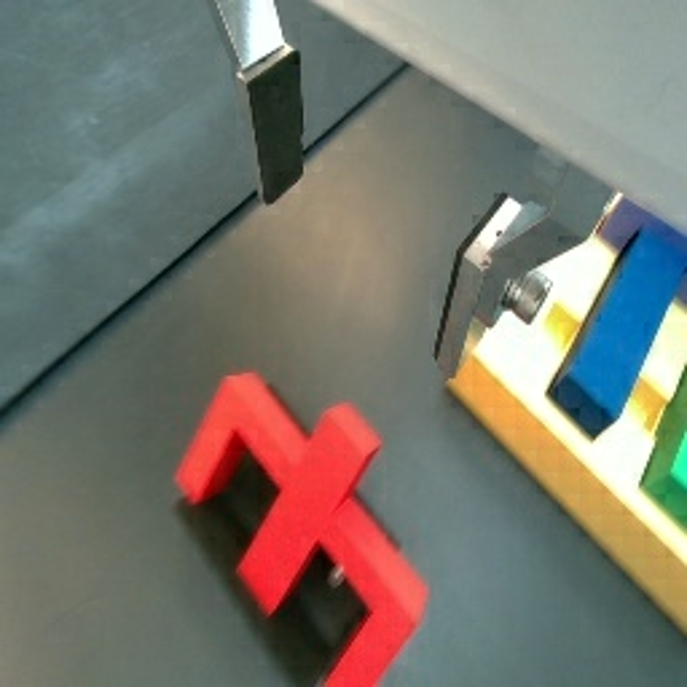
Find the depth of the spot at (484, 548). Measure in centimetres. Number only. 30.7
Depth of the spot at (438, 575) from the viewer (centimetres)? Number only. 29.8
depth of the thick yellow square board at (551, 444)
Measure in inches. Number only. 11.6
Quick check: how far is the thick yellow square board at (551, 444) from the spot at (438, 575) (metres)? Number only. 0.107
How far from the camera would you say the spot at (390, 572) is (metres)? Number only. 0.234
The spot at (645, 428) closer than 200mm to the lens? no
